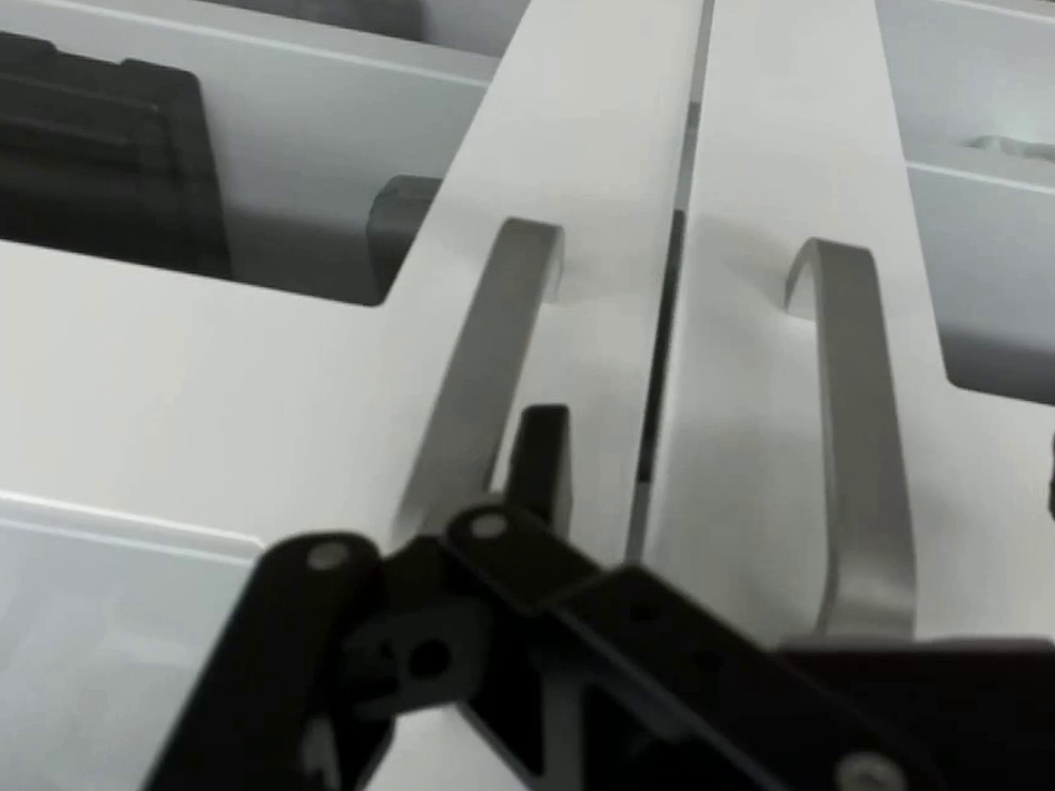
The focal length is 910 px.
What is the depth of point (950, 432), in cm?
20.3
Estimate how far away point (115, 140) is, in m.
0.377
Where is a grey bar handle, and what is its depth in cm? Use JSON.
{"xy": [456, 461], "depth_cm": 15.7}
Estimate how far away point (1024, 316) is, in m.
0.443
